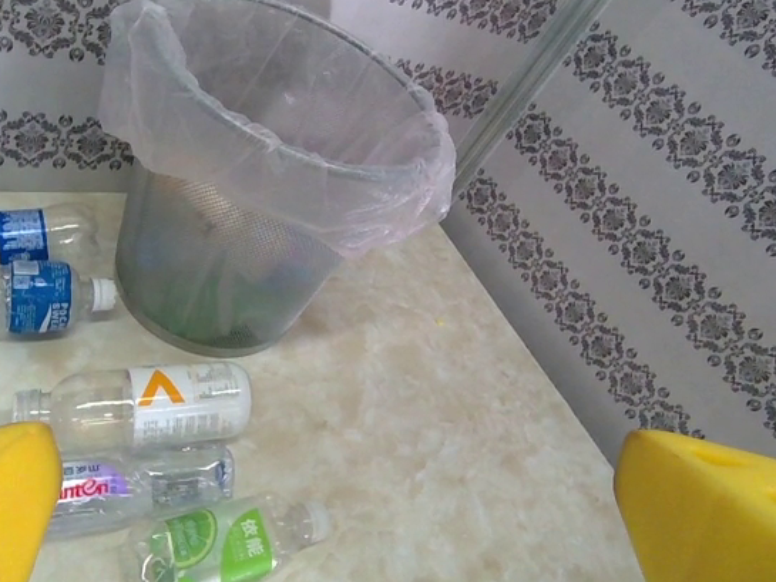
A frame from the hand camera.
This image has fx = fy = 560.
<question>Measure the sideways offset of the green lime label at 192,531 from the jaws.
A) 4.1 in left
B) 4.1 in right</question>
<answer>A) 4.1 in left</answer>
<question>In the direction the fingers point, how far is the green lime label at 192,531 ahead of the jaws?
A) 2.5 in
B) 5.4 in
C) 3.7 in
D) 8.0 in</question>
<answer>D) 8.0 in</answer>
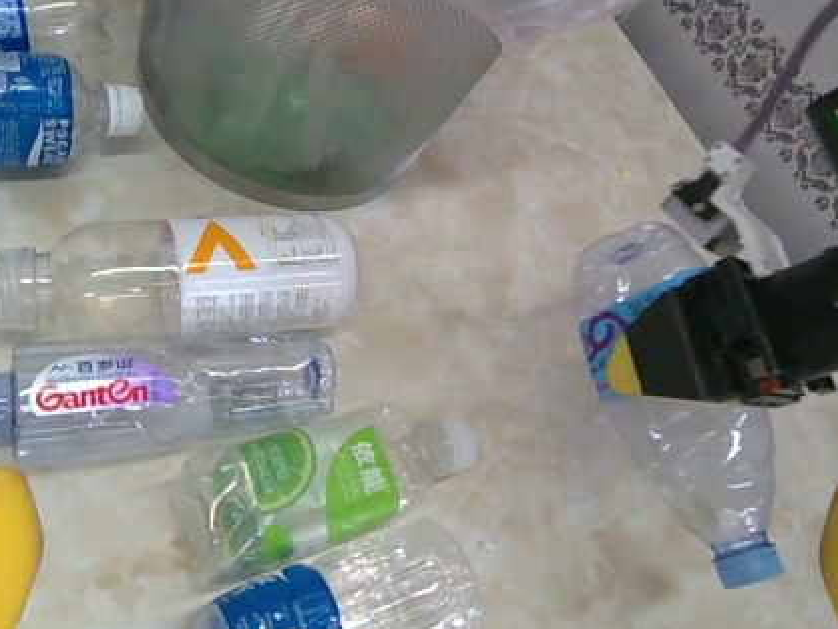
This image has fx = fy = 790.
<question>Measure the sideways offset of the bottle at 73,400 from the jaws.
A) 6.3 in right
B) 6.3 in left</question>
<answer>B) 6.3 in left</answer>
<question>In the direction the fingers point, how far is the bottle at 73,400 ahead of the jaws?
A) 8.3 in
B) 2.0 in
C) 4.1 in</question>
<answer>A) 8.3 in</answer>
